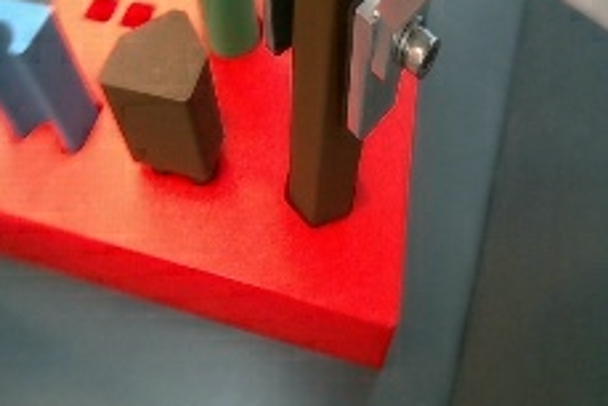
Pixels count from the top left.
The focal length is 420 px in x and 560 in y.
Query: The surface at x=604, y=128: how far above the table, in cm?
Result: 5.0
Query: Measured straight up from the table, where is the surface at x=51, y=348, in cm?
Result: 0.0
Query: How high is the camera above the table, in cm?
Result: 21.9
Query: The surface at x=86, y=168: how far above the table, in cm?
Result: 4.9
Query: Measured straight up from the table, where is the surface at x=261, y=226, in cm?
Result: 4.9
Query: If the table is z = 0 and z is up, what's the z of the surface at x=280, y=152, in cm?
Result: 4.9
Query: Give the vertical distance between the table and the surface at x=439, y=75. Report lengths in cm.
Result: 0.0
